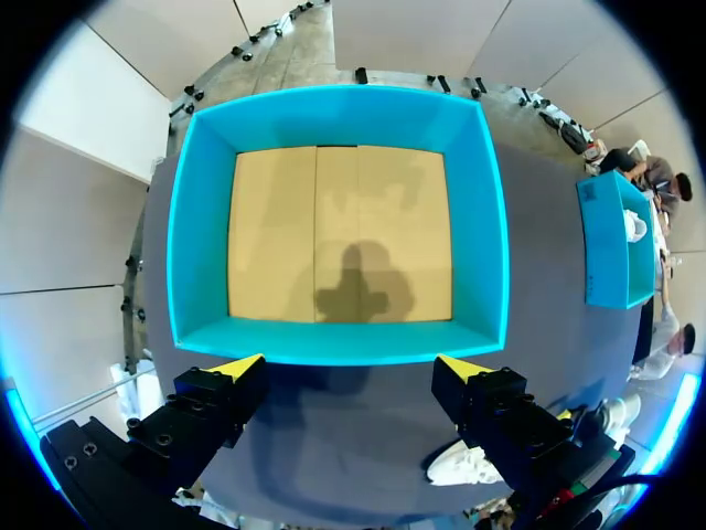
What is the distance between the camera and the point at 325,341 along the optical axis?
0.833 ft

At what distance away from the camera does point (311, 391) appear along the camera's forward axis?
34.5cm

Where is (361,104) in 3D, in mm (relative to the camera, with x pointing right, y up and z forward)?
(12, 206, 237)

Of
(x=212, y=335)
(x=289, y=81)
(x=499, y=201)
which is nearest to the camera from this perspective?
(x=499, y=201)

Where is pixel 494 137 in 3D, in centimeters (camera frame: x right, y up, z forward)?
(97.9, 90.7, 118.0)

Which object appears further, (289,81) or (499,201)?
(289,81)

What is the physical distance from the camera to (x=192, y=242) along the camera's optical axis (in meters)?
0.246

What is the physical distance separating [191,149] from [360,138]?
246 millimetres

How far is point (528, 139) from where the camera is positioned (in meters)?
1.183

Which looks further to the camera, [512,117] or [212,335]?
[512,117]

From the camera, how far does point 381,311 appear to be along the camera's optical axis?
0.340m

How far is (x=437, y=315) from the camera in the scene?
34.2 centimetres

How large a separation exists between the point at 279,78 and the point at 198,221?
1.549 m

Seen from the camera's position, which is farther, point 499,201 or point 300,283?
point 300,283

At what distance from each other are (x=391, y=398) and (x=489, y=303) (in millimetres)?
227

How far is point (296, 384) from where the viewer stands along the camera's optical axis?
1.130ft

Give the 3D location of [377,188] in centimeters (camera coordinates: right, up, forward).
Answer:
(4.1, 12.6, 34.1)

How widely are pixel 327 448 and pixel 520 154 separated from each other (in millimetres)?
703

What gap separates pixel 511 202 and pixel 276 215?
415 millimetres

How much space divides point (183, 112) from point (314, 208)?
1.883 meters

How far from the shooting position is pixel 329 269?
0.341 meters

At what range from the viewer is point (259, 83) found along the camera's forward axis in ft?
3.743

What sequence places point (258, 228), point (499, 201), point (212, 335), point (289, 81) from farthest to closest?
point (289, 81) → point (258, 228) → point (212, 335) → point (499, 201)
